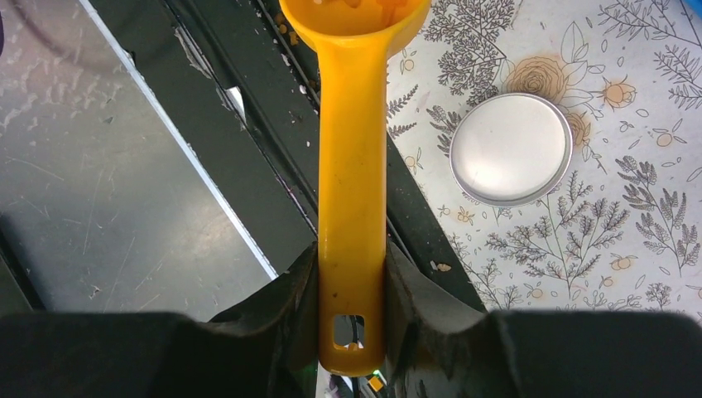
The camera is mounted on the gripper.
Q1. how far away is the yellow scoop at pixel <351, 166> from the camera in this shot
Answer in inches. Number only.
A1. 4.4

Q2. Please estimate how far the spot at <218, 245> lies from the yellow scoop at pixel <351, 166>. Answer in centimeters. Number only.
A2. 27.9

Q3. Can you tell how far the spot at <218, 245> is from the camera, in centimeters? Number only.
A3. 35.2

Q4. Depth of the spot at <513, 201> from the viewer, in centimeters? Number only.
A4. 28.2

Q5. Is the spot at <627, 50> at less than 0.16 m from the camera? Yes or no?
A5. No.

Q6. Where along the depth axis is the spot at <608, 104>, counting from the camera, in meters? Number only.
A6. 0.249

